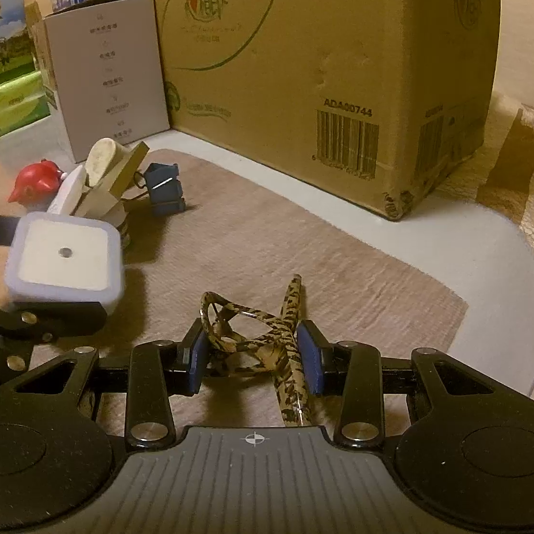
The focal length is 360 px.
Suppose the blue binder clip at [163, 184] and the red toy at [37, 184] swapped spots. In the image, which side of the blue binder clip at [163, 184] would the red toy at [37, 184] then be on: left or right? Answer: right
Want the small cardboard box at [104, 49] farther from the image centre? Push it from which side, left or right? Answer: right
